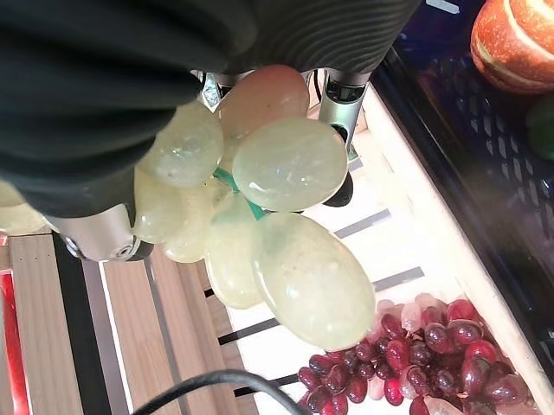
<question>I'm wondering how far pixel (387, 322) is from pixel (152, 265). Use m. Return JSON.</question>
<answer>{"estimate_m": 0.314}</answer>
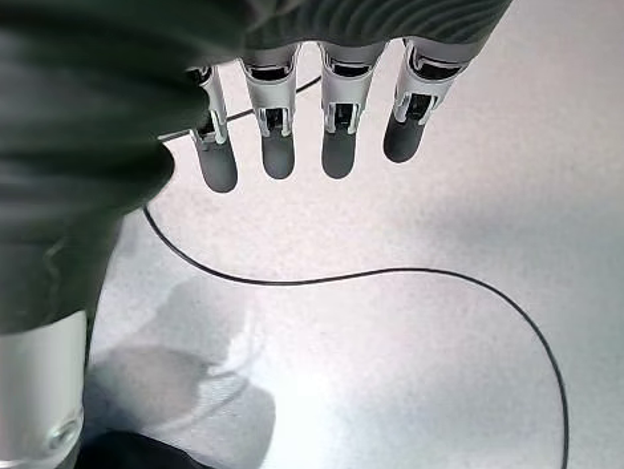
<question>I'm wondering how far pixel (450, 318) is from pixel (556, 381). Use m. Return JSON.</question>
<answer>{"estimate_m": 0.156}</answer>
